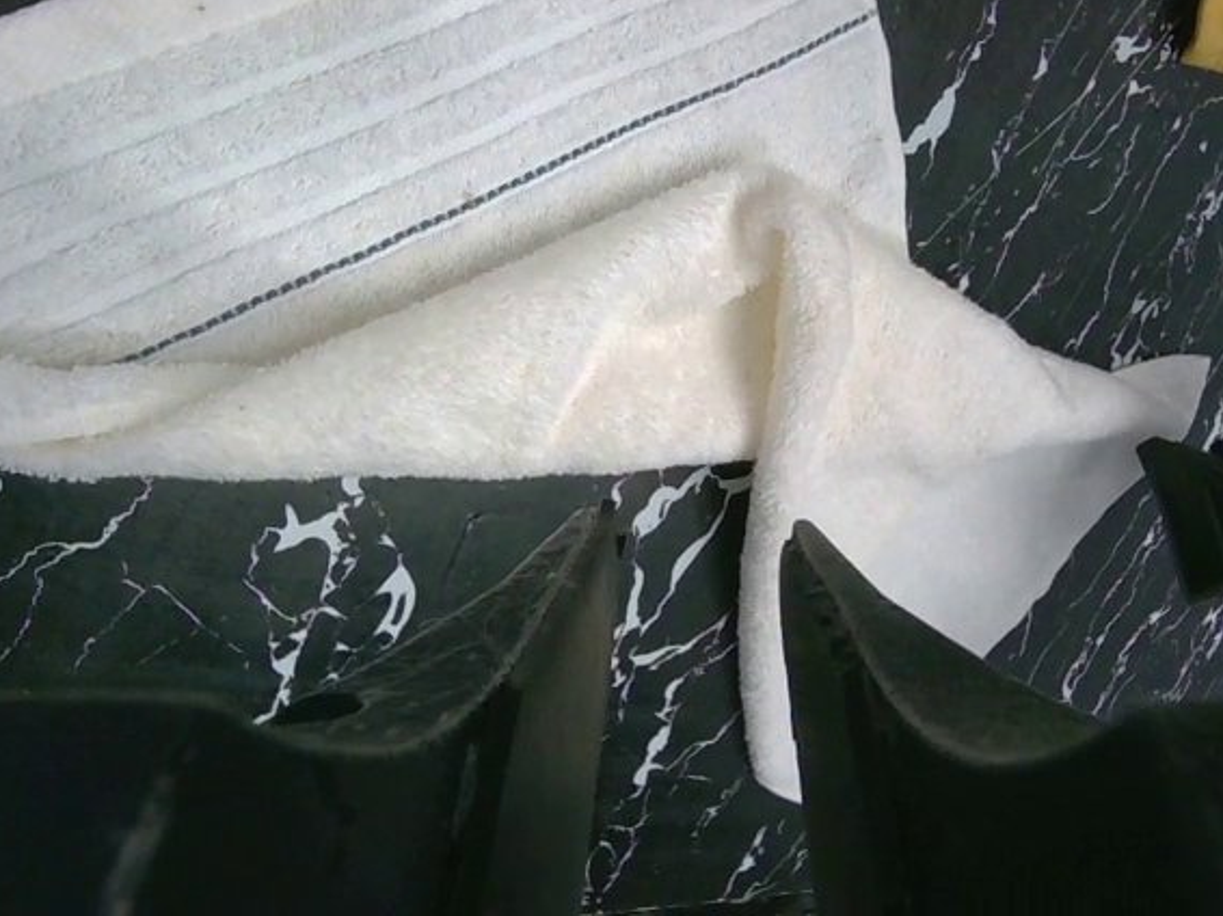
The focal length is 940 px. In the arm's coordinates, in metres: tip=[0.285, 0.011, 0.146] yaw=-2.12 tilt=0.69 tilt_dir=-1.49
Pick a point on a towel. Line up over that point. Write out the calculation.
Towel: pixel (409, 193)
Going straight down, the gripper lands at: (442, 297)
Gap right in the image: about -0.002 m
Gap up in the image: about 0.025 m
Image right, in the arm's axes = (cos(yaw), sin(yaw)) = (cos(-2.12), sin(-2.12)) = (-0.522, -0.853)
Image up, in the arm's axes = (-sin(yaw), cos(yaw)) = (0.853, -0.522)
Move = gap right * image right + gap up * image up = -0.002 * (-0.522, -0.853) + 0.025 * (0.853, -0.522) = (0.022, -0.011) m
Target = tip + move = (0.285, 0.011) + (0.022, -0.011) = (0.307, 0.000) m
Distance to move = sqrt(0.022^2 + (-0.011)^2) = 0.025 m
Lined up before the move (within 0.02 m)? 0.025 >= 0.02, so no
